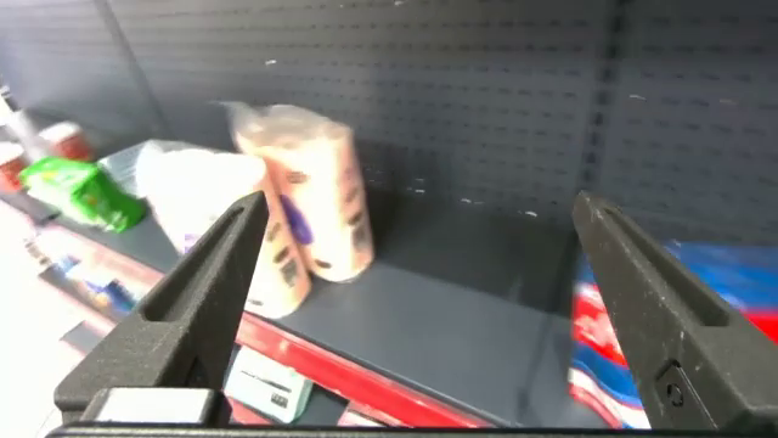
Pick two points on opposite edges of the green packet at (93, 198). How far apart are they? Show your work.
Actual size ≈ 21.1 cm
Endpoints: (35, 163), (136, 223)
Apparent size = √((136 - 35)² + (223 - 163)²) = 117 px
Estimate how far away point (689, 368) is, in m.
0.077
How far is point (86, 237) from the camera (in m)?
0.689
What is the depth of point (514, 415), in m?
0.354
